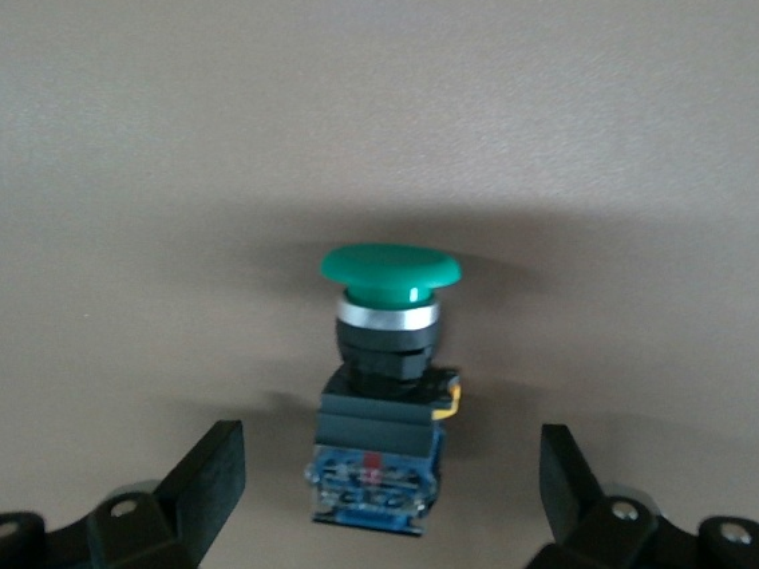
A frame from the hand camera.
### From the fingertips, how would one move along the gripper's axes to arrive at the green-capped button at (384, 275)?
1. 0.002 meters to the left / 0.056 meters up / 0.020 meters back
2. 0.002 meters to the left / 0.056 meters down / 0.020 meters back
1

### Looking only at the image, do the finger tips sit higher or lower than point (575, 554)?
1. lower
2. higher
2

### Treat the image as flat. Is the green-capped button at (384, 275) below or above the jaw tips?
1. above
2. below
1

